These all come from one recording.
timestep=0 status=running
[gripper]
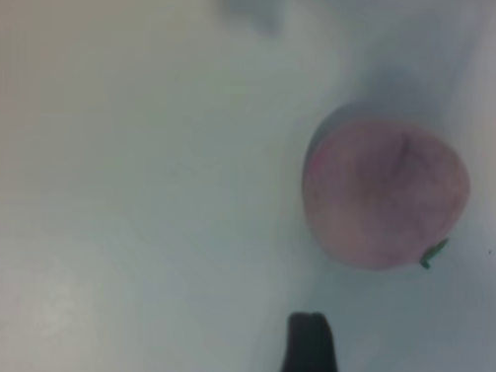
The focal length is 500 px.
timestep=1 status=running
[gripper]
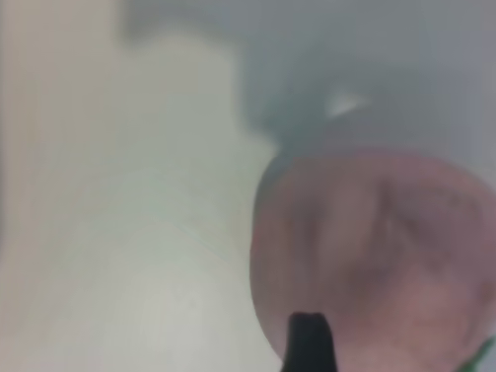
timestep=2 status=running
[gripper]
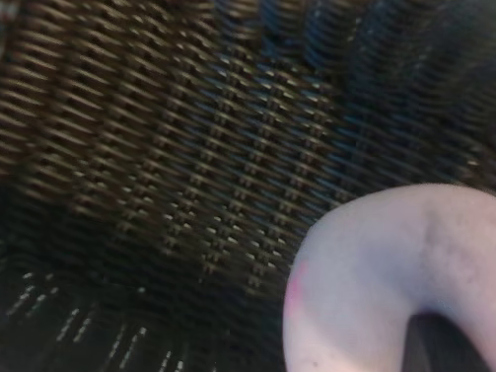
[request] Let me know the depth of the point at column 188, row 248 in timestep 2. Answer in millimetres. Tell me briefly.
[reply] Around 288 mm.
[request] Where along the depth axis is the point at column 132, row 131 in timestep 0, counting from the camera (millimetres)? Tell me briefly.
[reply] 272 mm from the camera.
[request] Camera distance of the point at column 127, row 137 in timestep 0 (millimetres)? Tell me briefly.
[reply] About 272 mm.
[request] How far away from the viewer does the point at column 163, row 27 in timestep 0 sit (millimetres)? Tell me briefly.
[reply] About 270 mm.
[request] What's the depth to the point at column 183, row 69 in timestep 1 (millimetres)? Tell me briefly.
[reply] Depth: 195 mm.
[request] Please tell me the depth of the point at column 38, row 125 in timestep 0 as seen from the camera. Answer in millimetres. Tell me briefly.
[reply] It's about 264 mm away.
